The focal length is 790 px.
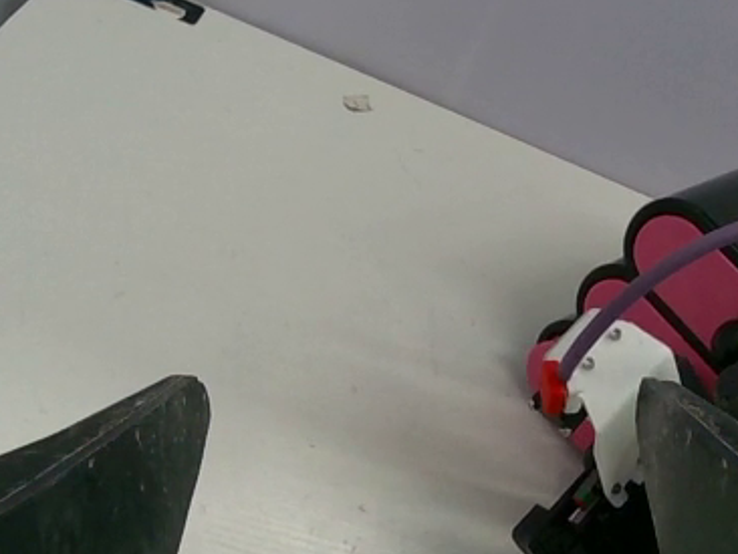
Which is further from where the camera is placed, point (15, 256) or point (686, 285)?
point (15, 256)

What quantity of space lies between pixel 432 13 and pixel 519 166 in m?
0.16

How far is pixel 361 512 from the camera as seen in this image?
44.8cm

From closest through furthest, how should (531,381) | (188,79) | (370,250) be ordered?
1. (531,381)
2. (370,250)
3. (188,79)

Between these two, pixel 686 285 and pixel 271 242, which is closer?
pixel 686 285

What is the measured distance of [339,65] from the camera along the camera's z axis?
74.0 centimetres

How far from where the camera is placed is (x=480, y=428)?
20.31 inches

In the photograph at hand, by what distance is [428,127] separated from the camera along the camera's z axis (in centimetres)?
72.4

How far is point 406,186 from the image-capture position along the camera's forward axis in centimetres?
65.6

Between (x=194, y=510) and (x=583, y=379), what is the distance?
215 millimetres

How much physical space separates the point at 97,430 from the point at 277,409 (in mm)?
364

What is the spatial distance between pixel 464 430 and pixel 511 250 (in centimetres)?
19.2

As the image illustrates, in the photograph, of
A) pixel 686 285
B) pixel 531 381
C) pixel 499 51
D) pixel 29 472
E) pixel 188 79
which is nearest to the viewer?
pixel 29 472

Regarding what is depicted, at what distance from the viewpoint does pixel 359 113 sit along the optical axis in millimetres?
701

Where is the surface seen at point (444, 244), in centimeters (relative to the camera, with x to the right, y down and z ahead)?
(6.1, -2.5, 62.5)

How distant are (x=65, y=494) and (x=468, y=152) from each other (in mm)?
650

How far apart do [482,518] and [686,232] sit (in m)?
0.21

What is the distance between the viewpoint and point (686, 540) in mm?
113

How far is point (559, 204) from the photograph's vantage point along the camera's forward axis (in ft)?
2.35

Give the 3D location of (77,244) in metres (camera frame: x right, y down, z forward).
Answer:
(-0.178, -0.019, 0.507)

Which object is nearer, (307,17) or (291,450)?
(291,450)

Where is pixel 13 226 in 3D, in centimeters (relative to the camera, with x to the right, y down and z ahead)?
(-21.4, -3.0, 50.0)

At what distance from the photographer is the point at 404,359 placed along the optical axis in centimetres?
53.4
